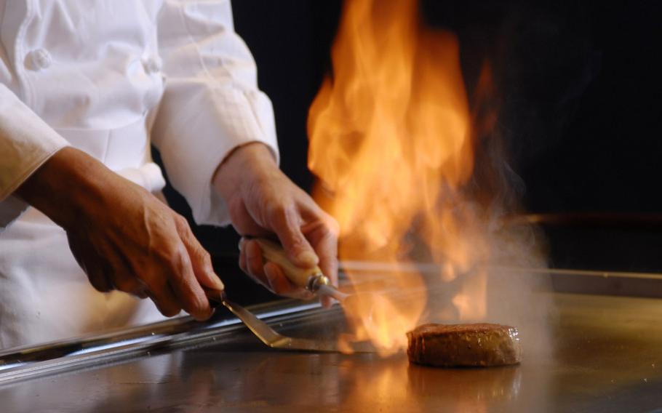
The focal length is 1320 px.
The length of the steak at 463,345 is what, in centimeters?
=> Roughly 8.8 cm
